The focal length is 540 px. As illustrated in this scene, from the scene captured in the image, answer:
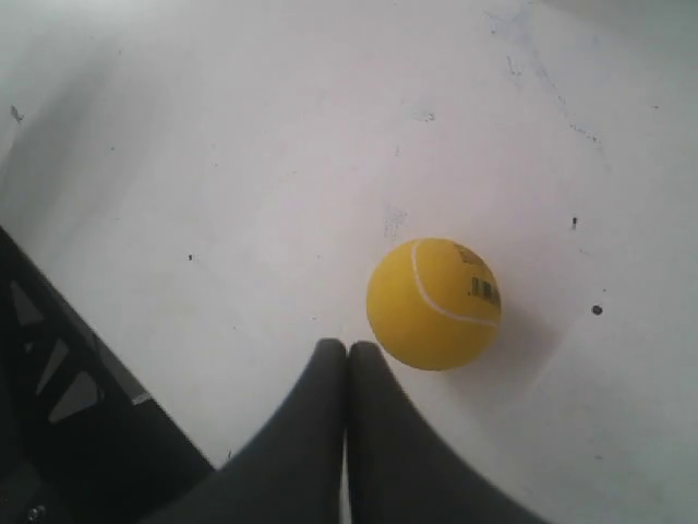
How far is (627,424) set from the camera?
0.24 meters

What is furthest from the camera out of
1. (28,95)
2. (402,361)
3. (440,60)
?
(28,95)

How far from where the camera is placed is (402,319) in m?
0.22

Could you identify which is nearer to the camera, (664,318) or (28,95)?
(664,318)

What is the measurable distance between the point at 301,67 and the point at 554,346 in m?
0.22

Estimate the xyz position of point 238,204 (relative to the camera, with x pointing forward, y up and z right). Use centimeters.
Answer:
(33.1, 2.1, -6.7)

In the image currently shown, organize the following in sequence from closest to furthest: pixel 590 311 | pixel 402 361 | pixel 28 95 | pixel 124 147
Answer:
pixel 402 361 → pixel 590 311 → pixel 124 147 → pixel 28 95

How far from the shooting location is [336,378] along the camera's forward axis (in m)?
0.10

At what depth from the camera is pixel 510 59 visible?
0.960 ft

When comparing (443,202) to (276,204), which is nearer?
(443,202)

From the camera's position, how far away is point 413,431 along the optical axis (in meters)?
0.08

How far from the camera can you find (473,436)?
0.26m

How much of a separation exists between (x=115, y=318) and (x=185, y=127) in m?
0.13

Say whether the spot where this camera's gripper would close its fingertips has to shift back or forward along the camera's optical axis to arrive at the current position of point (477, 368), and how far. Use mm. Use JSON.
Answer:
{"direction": "forward", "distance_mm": 142}

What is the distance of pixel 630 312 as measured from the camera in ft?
0.81

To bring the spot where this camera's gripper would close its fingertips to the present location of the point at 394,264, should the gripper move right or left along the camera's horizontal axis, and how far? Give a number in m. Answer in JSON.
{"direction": "right", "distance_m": 0.021}

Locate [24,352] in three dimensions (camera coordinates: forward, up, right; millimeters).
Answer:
(365, -76, -217)

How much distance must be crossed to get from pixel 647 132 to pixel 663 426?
0.441ft

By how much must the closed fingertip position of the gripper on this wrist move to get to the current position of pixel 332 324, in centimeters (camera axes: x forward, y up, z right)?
(17.3, -1.5, -0.8)

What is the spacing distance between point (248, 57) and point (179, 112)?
0.06 metres

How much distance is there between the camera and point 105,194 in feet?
1.21

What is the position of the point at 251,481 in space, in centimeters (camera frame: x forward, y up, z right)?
(6.6, -3.0, -1.2)

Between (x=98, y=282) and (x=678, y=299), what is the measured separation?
0.33 meters

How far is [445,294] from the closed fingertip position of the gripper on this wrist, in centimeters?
10.3

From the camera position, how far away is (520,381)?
0.836 ft

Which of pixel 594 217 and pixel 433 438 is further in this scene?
pixel 594 217

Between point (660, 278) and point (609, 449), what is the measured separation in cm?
7.9
